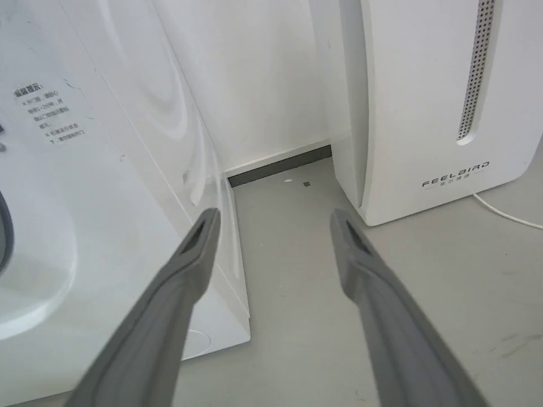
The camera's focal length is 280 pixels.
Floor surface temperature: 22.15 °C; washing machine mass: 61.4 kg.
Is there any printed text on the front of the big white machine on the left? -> Yes, there is some dark printed text near its upper part.
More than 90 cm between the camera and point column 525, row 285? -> No.
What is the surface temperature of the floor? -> 22.15 °C
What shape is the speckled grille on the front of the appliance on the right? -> A long, narrow strip with a rounded end
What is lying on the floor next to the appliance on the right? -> A thin white cable
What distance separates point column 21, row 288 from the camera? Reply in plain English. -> Somewhere near 34.2 cm.
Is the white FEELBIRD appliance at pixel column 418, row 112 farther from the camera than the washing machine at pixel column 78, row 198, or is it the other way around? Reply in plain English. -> Probably the white FEELBIRD appliance.
